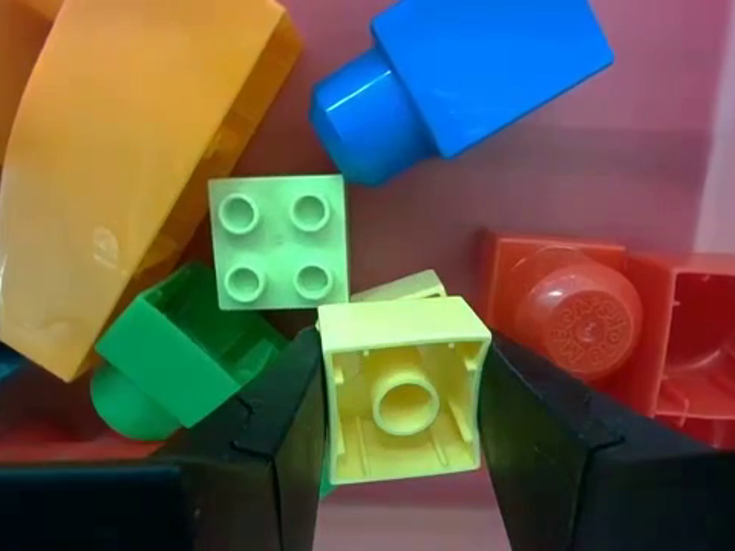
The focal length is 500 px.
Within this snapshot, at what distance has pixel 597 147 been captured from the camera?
0.432 feet

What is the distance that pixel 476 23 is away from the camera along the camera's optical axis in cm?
9.6

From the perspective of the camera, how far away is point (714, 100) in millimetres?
129

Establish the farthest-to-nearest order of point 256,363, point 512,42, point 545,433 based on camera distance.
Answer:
point 256,363 > point 512,42 > point 545,433

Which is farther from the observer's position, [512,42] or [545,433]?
[512,42]

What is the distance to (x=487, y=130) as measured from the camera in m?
0.10

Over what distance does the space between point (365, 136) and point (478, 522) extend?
124 mm

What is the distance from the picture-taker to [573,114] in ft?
0.43

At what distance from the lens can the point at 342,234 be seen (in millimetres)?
107

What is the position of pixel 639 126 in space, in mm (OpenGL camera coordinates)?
(71, 39, -130)

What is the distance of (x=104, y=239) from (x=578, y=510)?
0.324 ft

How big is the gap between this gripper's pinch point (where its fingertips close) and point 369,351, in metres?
0.01

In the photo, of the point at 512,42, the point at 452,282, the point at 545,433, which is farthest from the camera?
the point at 452,282

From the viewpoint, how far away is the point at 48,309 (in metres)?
0.11

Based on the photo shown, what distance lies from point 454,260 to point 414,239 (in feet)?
0.04

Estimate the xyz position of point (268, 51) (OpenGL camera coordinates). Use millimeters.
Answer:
(-20, 45, -99)

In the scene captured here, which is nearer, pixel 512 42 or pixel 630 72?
pixel 512 42

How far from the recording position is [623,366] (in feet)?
0.36

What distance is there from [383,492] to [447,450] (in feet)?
0.21

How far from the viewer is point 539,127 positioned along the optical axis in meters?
0.13

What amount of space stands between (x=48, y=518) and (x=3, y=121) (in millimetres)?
103

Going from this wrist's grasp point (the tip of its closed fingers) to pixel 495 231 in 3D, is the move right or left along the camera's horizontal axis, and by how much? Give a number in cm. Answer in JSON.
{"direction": "right", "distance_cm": 2.6}

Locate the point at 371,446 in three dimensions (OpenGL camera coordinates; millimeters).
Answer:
(1, -34, -100)

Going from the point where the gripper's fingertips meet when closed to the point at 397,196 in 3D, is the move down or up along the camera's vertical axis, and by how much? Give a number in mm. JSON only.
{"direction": "up", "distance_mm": 40}

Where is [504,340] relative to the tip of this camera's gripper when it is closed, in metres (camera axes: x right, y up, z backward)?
(0.018, 0.006, 0.012)

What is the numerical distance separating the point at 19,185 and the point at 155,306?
0.122 ft
